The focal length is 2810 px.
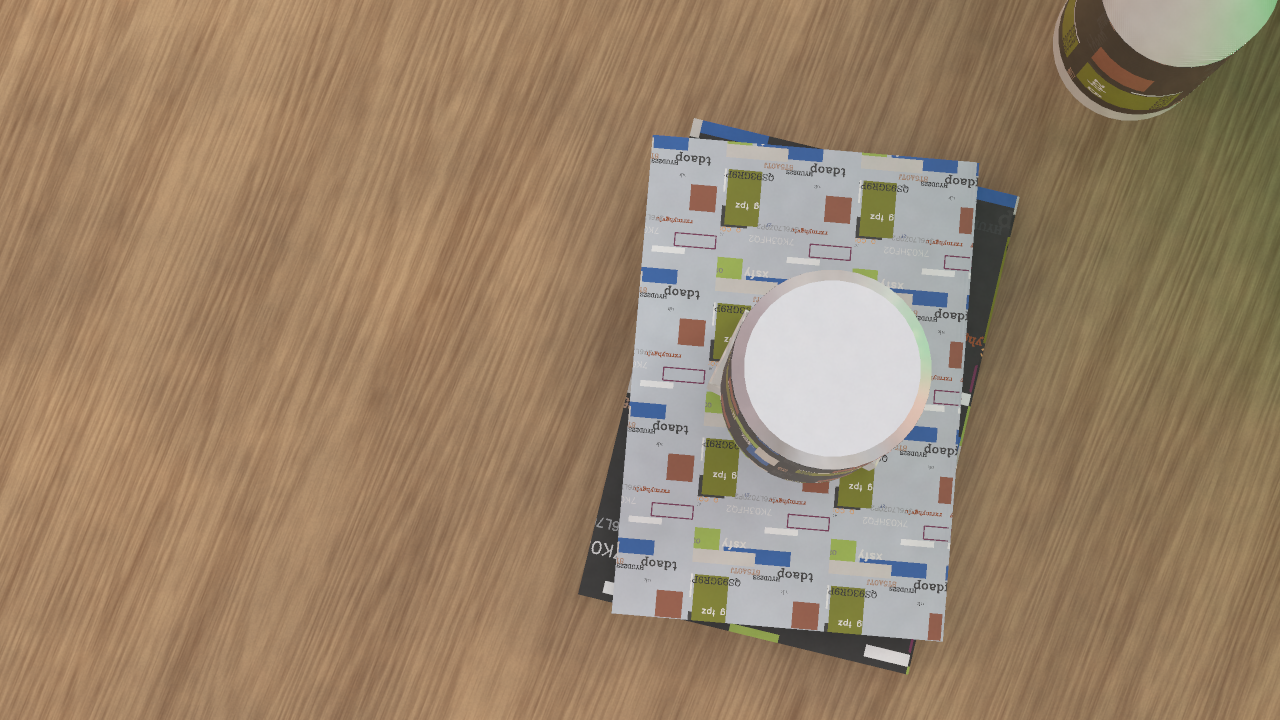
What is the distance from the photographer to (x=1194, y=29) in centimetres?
97.0

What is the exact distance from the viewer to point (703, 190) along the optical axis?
107.9cm

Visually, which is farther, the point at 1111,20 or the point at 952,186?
the point at 952,186

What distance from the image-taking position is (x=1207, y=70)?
101.9 centimetres

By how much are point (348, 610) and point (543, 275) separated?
0.152 metres

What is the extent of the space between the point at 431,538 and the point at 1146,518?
0.920 feet

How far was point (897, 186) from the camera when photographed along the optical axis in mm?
1079

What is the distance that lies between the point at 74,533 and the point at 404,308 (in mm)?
156

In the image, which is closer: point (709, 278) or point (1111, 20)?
point (1111, 20)

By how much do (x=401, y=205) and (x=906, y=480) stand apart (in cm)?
22.7

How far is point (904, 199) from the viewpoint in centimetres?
107.9

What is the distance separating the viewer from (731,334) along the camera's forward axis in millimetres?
1074

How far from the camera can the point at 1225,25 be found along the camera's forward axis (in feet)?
3.179

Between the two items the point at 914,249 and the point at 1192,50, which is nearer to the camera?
the point at 1192,50

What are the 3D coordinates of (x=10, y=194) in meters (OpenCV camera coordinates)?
(-0.249, -0.065, 1.111)

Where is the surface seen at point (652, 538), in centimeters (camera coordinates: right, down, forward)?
(0.5, 6.8, 106.8)

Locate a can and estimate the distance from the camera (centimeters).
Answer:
(825, 376), 92.0 centimeters

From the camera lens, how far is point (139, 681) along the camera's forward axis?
1.096m
